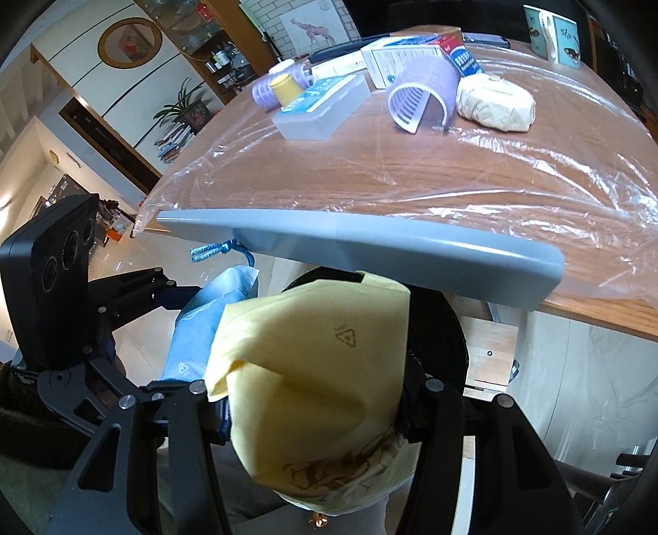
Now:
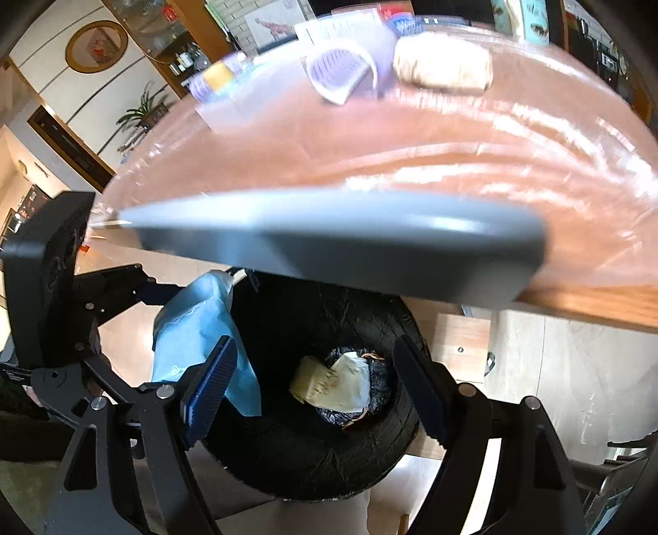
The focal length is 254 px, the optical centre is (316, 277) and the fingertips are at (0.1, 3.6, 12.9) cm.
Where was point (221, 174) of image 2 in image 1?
[307, 186]
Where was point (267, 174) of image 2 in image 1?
[359, 193]
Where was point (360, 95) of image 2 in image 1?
[428, 127]
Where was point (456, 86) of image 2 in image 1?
[507, 128]
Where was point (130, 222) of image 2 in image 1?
[210, 220]
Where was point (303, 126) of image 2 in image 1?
[382, 151]
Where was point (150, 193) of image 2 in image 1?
[224, 194]
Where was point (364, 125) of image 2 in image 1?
[435, 158]
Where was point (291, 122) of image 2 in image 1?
[369, 145]
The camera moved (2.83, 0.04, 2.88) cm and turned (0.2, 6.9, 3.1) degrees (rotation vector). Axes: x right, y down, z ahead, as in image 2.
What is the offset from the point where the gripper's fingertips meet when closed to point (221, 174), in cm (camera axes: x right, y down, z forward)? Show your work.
Match in image 1: (307, 186)
Lens distortion: too large to triangulate
Depth ≈ 13.6 cm
Right of the camera ≈ -5.8 cm
Down from the camera ≈ -6.2 cm
Offset = (right, down, depth) − fingertips = (-5.8, -6.2, 13.6) − (0.1, 3.6, 12.9) = (-5.9, -9.8, 0.7) cm
If I closed now, would that point be between the fingertips? no
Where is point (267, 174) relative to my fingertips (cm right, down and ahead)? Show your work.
Match in image 1: (359, 193)
Lens distortion: too large to triangulate
Depth ≈ 11.7 cm
Right of the camera ≈ -2.5 cm
Down from the camera ≈ -5.1 cm
Offset = (right, down, depth) − fingertips = (-2.5, -5.1, 11.7) − (0.1, 3.6, 12.9) = (-2.6, -8.7, -1.2) cm
If I closed now, would that point be between the fingertips? no
